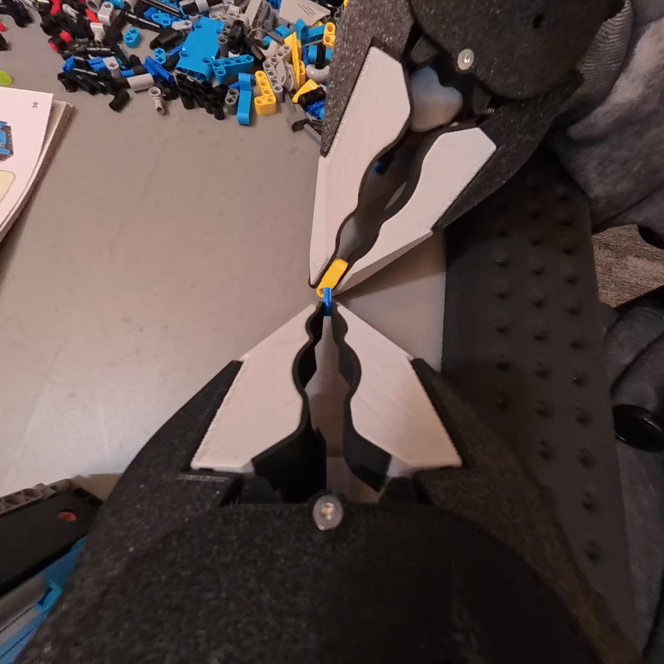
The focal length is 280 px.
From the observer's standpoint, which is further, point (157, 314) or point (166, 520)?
point (157, 314)

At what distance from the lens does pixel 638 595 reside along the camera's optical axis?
0.20 m

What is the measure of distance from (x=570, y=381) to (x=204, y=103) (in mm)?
297

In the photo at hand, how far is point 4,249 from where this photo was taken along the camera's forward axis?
6.28 inches

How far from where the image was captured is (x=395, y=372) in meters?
0.09

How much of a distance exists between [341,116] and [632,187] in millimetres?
213

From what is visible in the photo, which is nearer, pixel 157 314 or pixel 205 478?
pixel 205 478

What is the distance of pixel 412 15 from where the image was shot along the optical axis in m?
0.10

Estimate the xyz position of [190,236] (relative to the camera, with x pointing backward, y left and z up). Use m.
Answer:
(-0.176, 0.089, 0.060)

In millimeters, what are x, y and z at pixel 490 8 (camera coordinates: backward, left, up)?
(-95, -54, 111)

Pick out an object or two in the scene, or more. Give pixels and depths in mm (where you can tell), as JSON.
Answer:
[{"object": "grey table", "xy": [180, 251], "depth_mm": 172}, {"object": "tiny blue pin", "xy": [326, 303]}, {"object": "dark bumpy mat", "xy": [538, 359], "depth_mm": 160}]

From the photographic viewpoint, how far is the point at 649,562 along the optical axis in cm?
19.9

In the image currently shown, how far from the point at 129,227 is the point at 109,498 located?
0.561 ft

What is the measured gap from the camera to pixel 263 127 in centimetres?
20.4

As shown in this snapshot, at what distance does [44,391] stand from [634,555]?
39.3 centimetres

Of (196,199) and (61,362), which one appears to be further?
(196,199)

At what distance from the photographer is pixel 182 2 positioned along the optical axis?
0.710 feet

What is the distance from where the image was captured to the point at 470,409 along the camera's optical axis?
0.08 meters
